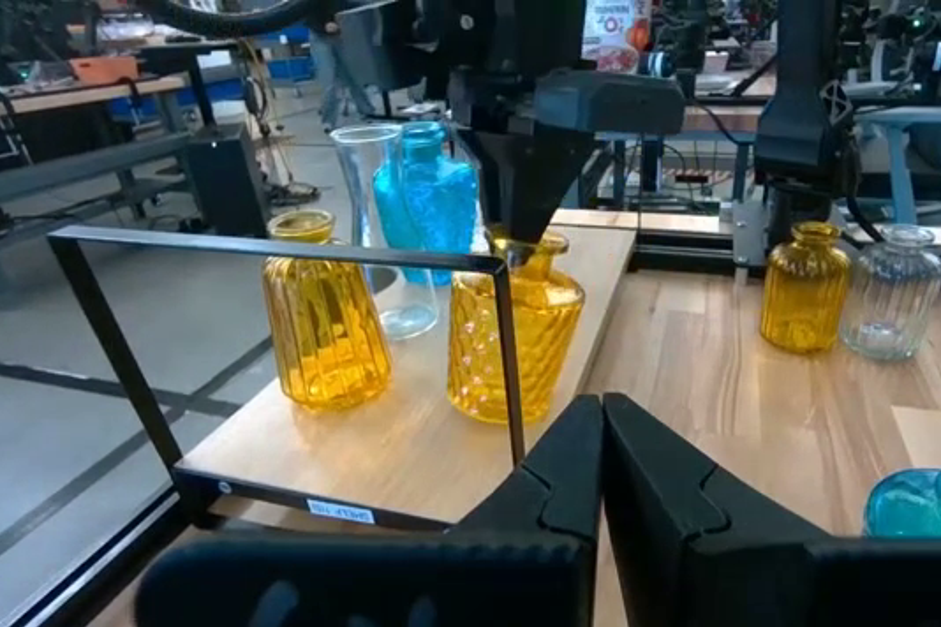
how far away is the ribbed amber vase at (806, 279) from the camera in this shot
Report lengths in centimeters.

~44.1 cm

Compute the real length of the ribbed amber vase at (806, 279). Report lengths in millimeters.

~104 mm

